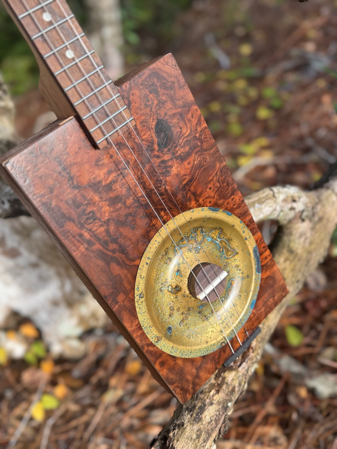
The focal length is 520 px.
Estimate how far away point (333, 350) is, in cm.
60.1
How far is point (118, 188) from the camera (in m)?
0.40
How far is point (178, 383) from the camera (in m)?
0.43
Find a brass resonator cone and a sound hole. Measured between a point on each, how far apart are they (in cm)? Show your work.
Brass resonator cone: pixel (176, 291), depth ≈ 43.4 cm
Sound hole: pixel (206, 282), depth ≈ 42.9 cm
Difference in the image plane ≈ 2.6 cm
Depth difference = 43.4 - 42.9 = 0.5 cm
Straight-line distance = √(difference in the image plane² + depth difference²) = √(2.6² + 0.5²) = 2.6 cm
